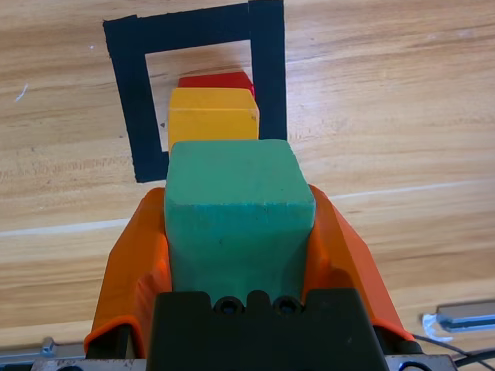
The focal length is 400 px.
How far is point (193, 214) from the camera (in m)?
0.109
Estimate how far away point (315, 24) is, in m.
0.225
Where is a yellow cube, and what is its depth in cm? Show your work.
Position in the image: (202, 114)
Edge pixels: (168, 120), (258, 120)
Apparent size = 258 - 168 = 90 px
True size: about 3.8 cm
Distance = focal length * true size / apparent size = 400 * 3.8 / 90 = 16.9 cm
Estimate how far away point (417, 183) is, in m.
0.271
